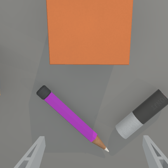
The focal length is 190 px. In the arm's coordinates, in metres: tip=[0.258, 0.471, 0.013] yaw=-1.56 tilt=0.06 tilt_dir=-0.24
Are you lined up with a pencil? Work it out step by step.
Pencil: at (70, 116)
Going straight down, the gripper lands at: (93, 109)
Gap right in the image ≈ -0.020 m
Gap up in the image ≈ -0.003 m
Image right, in the arm's axes = (cos(yaw), sin(yaw)) = (cos(-1.56), sin(-1.56)) = (0.011, -1.000)
Image up, in the arm's axes = (-sin(yaw), cos(yaw)) = (1.000, 0.011)
Move = gap right × image right + gap up × image up = -0.020 × (0.011, -1.000) + (-0.003) × (1.000, 0.011) = (-0.003, 0.020) m
Target = tip + move = (0.258, 0.471) + (-0.003, 0.020) = (0.255, 0.491) m
Length of the move = √((-0.003)² + 0.020²) = 0.02022 m
Lined up (within 0.02 m)? 0.02022 ≥ 0.02, so no
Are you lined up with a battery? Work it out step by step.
Battery: at (142, 114)
Going straight down, the gripper lands at: (93, 109)
Gap right in the image ≈ 0.041 m
Gap up in the image ≈ 0.001 m
Image right, in the arm's axes = (cos(yaw), sin(yaw)) = (cos(-1.56), sin(-1.56)) = (0.011, -1.000)
Image up, in the arm's axes = (-sin(yaw), cos(yaw)) = (1.000, 0.011)
Move = gap right × image right + gap up × image up = 0.041 × (0.011, -1.000) + 0.001 × (1.000, 0.011) = (0.001, -0.041) m
Target = tip + move = (0.258, 0.471) + (0.001, -0.041) = (0.259, 0.430) m
Length of the move = √(0.001² + (-0.041)²) = 0.041 m
Lined up (within 0.02 m)? 0.041 ≥ 0.02, so no
